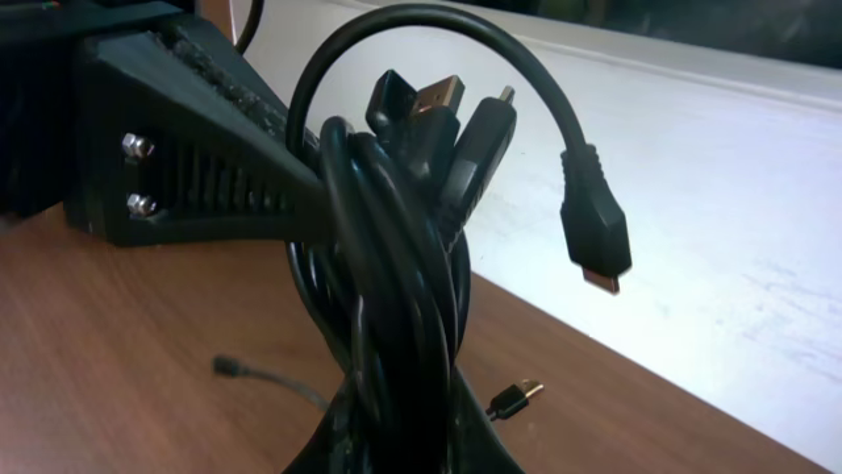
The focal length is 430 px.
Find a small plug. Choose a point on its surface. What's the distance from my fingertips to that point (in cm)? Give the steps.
Where the fingertips would meet: at (416, 392), depth: about 9.5 cm
Small plug: at (592, 212), depth: about 12.6 cm
Forward = object depth - fingertip depth = 12.6 - 9.5 = 3.1 cm
Right of the fingertips: about 5.2 cm
Down from the fingertips: about -4.1 cm
Distance = sqrt(forward^2 + right^2 + down^2) = sqrt(3.1^2 + 5.2^2 + (-4.1)^2) = 7.3 cm
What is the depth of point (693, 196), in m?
0.477
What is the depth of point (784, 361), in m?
0.476
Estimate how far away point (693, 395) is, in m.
0.556
